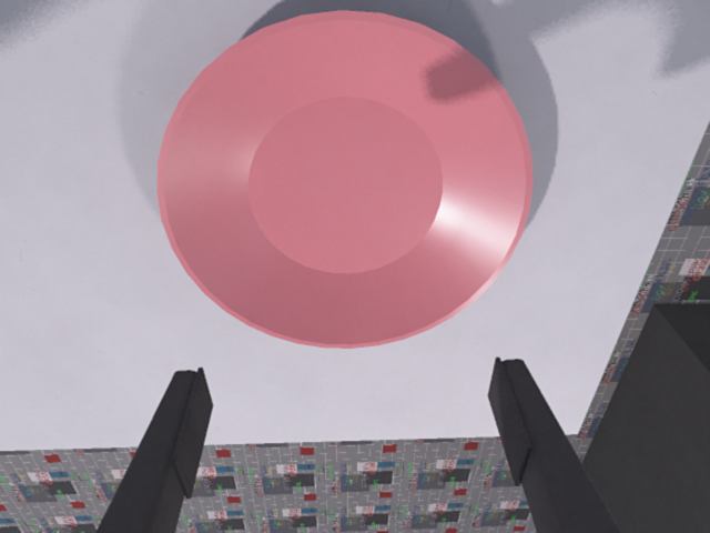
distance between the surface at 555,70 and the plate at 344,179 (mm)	103
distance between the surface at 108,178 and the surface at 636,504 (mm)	1384
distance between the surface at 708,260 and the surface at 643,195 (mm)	1010
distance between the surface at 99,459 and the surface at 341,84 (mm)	1470
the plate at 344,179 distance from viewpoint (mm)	238
